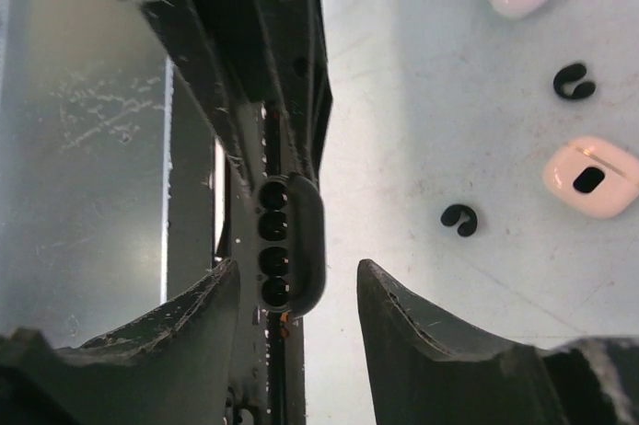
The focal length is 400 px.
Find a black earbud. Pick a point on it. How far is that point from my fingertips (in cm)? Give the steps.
Where the fingertips would meet: at (296, 269), depth ≈ 14.9 cm
Black earbud: at (457, 211), depth ≈ 29.7 cm
Forward = object depth - fingertip depth = 29.7 - 14.9 = 14.8 cm
Right of the fingertips ≈ 12.0 cm
Down from the fingertips ≈ -2.6 cm
Total distance = sqrt(forward^2 + right^2 + down^2) = sqrt(14.8^2 + 12.0^2 + (-2.6)^2) = 19.2 cm
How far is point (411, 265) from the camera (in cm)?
31.5
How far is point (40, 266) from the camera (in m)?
0.509
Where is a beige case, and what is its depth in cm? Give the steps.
Location: (586, 152)
Opposite edges: (575, 207), (614, 146)
Span in the image = sqrt((614 - 575)^2 + (207 - 146)^2) = 72 px
Real span ≈ 4.5 cm
Distance = focal length * real span / span in the image = 400 * 4.5 / 72 = 25.0 cm
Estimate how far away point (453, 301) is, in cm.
29.8
